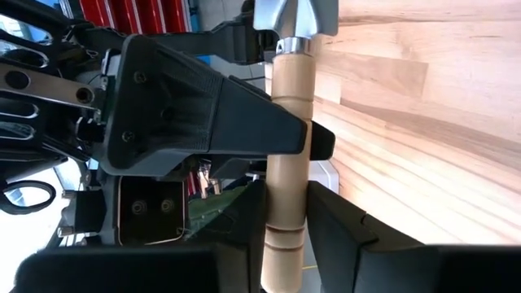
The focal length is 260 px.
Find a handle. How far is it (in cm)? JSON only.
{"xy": [294, 65], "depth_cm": 8.8}
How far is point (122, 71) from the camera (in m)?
0.103
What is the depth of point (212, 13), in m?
3.494
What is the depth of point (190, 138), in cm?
10.6
